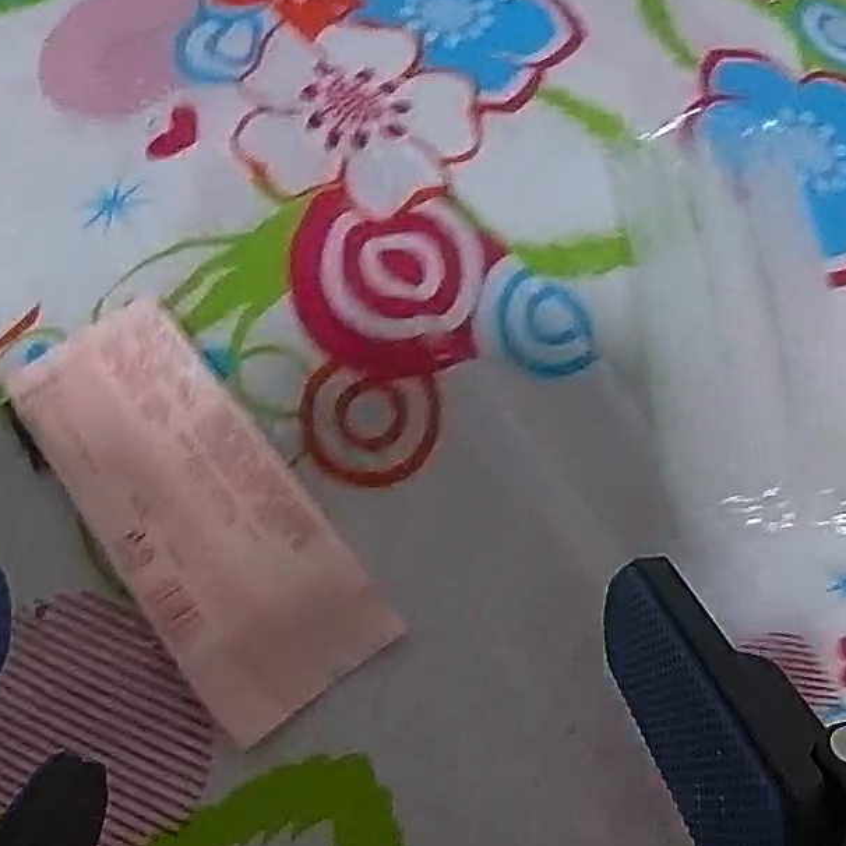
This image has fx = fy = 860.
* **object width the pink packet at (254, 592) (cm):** 3.9
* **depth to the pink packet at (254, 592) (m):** 0.157
